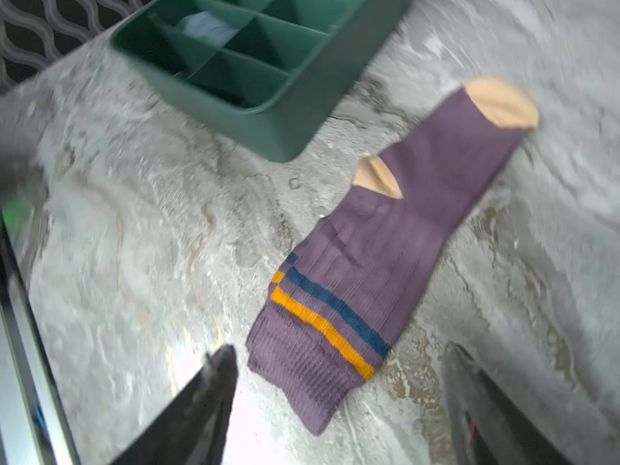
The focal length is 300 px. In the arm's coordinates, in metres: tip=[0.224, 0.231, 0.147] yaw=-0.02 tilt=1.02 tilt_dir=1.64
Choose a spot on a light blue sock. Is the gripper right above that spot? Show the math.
Light blue sock: at (207, 27)
Going straight down, the gripper lands at: (366, 378)
Offset right in the picture ≈ -0.164 m
Offset up in the picture ≈ 0.338 m
Picture right, in the arm's axes = (cos(yaw), sin(yaw)) = (cos(-0.02), sin(-0.02)) = (1.000, -0.020)
Picture up, in the arm's axes = (-sin(yaw), cos(yaw)) = (0.020, 1.000)
Move = offset right × picture right + offset up × picture up = -0.164 × (1.000, -0.020) + 0.338 × (0.020, 1.000) = (-0.157, 0.341) m
Goal = tip + move = (0.224, 0.231) + (-0.157, 0.341) = (0.067, 0.572) m
Length of the move = √((-0.157)² + 0.341²) = 0.375 m
Lined up (within 0.02 m)? 0.375 ≥ 0.02, so no
